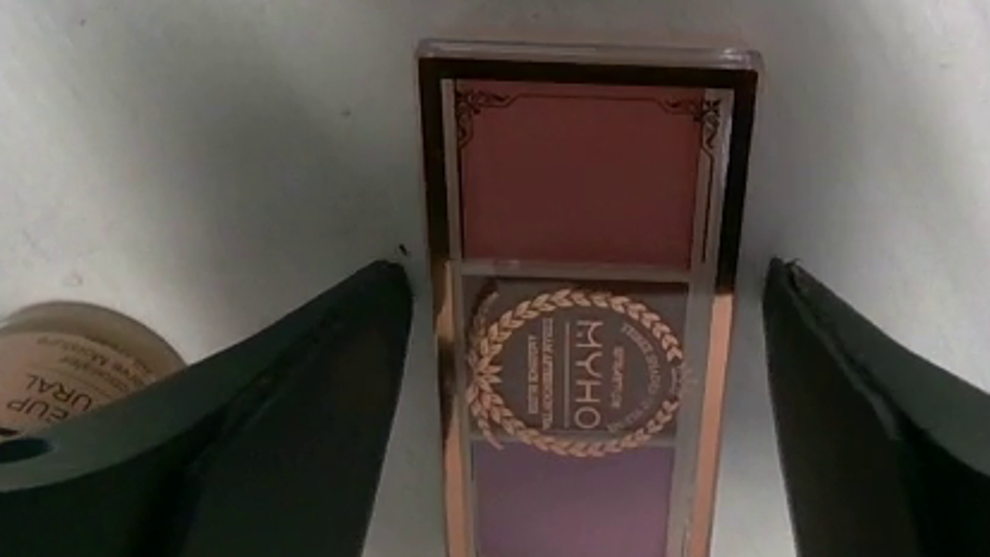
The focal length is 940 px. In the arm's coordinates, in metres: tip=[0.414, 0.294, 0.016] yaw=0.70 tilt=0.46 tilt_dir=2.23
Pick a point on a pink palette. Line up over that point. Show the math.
Pink palette: at (582, 166)
Where the gripper would land: (585, 280)
Offset right in the picture ≈ 0.001 m
Offset up in the picture ≈ 0.023 m
Picture right, in the arm's axes = (cos(yaw), sin(yaw)) = (cos(0.70), sin(0.70)) = (0.765, 0.644)
Picture up, in the arm's axes = (-sin(yaw), cos(yaw)) = (-0.644, 0.765)
Move = offset right * picture right + offset up * picture up = 0.001 * (0.765, 0.644) + 0.023 * (-0.644, 0.765) = (-0.014, 0.018) m
New position = tip + move = (0.414, 0.294) + (-0.014, 0.018) = (0.400, 0.312) m
Distance to move = sqrt((-0.014)^2 + 0.018^2) = 0.023 m
Lined up already (within 0.02 m)? 0.023 >= 0.02, so no
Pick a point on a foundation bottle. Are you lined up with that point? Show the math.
Foundation bottle: at (27, 390)
Where the gripper would land: (585, 280)
Offset right in the picture ≈ -0.080 m
Offset up in the picture ≈ -0.007 m
Picture right, in the arm's axes = (cos(yaw), sin(yaw)) = (cos(0.70), sin(0.70)) = (0.765, 0.644)
Picture up, in the arm's axes = (-sin(yaw), cos(yaw)) = (-0.644, 0.765)
Move = offset right * picture right + offset up * picture up = -0.080 * (0.765, 0.644) + (-0.007) * (-0.644, 0.765) = (-0.057, -0.057) m
New position = tip + move = (0.414, 0.294) + (-0.057, -0.057) = (0.357, 0.237) m
Distance to move = sqrt((-0.057)^2 + (-0.057)^2) = 0.081 m
Lined up (within 0.02 m)? 0.081 >= 0.02, so no
